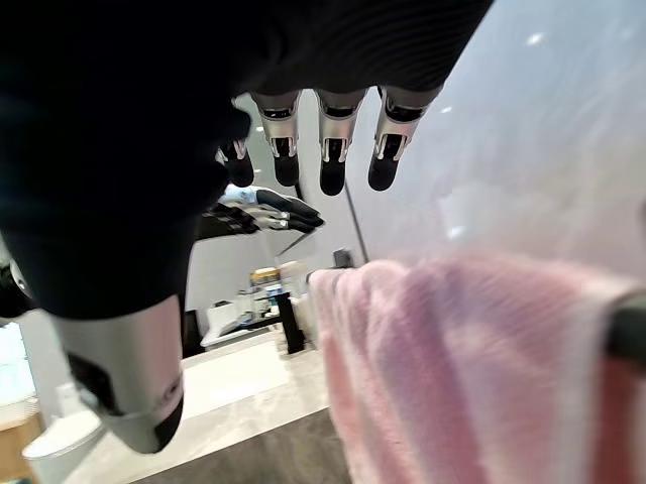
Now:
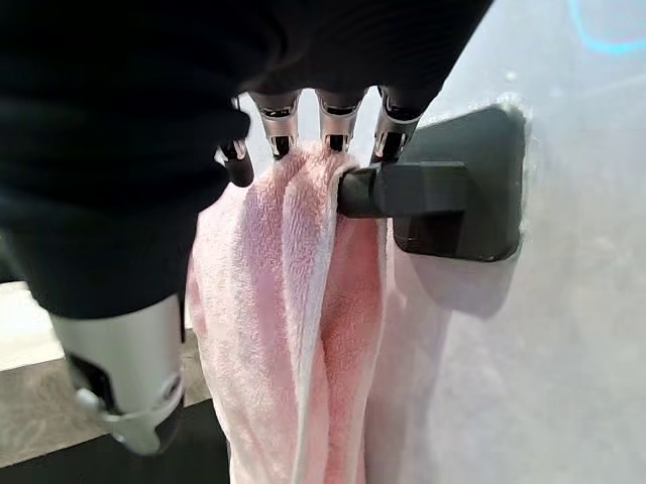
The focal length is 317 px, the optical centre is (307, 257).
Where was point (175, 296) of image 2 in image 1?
on the gripper
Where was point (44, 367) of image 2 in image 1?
[203, 462]
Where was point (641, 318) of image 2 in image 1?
out of view
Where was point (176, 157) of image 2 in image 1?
on the gripper
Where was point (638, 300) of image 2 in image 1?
out of view
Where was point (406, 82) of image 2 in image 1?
on the gripper
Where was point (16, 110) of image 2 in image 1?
on the gripper
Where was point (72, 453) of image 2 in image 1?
out of view
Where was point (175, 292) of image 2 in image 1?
on the gripper
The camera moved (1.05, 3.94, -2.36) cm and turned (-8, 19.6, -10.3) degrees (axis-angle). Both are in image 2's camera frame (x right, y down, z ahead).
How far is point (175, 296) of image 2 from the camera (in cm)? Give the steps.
Match in image 1: it moves with the camera, so can't triangulate
Depth ≈ 6.1 cm
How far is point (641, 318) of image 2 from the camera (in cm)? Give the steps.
Match in image 1: out of view, so can't triangulate
Depth ≈ 10.0 cm
